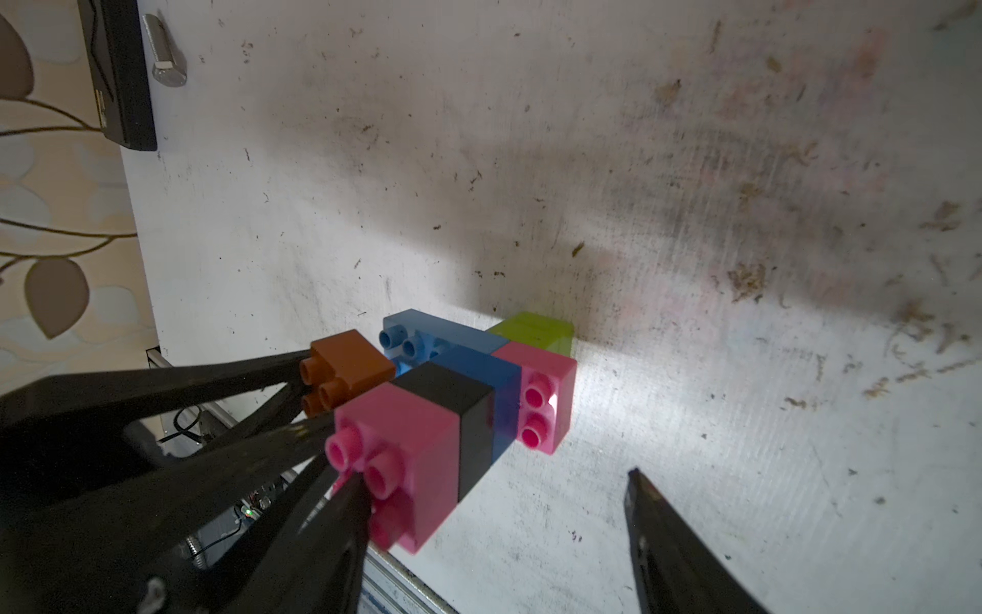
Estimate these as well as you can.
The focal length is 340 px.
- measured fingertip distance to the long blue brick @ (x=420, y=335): 8.7 cm
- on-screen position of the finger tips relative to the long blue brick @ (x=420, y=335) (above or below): below
